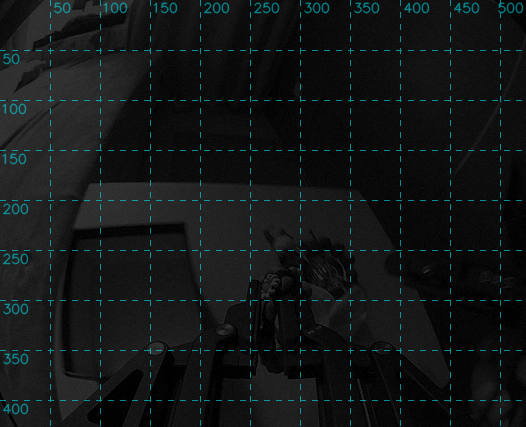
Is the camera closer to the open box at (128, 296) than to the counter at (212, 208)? yes
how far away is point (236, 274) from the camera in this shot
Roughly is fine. 22 cm
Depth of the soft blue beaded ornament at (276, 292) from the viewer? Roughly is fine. 10 cm
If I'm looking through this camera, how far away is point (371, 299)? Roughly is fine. 23 cm
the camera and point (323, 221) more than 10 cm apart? yes
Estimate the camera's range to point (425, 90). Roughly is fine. 48 cm
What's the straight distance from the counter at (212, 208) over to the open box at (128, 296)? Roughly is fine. 14 cm
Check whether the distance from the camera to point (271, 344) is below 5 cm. no
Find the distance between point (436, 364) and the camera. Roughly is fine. 18 cm
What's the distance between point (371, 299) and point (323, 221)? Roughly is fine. 12 cm
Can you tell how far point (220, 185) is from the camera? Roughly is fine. 30 cm
